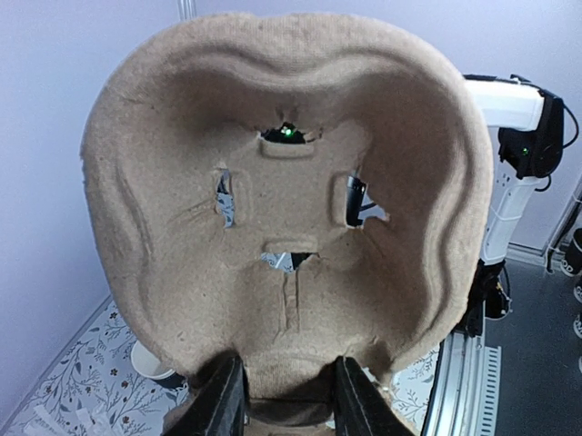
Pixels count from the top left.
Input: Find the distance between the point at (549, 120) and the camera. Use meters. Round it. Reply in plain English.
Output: Measured from the camera, the point at (549, 120) is 0.28 m away.
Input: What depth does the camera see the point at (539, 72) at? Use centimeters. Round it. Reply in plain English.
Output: In camera coordinates, the point at (539, 72) has a depth of 44 cm.
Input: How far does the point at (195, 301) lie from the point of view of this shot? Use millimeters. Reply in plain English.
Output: The point at (195, 301) is at a depth of 93 mm.
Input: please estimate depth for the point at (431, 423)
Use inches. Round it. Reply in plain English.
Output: Measured from the camera, the point at (431, 423) is 16 in away.
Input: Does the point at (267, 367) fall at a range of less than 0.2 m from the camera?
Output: Yes.
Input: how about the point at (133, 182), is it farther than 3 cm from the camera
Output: Yes.
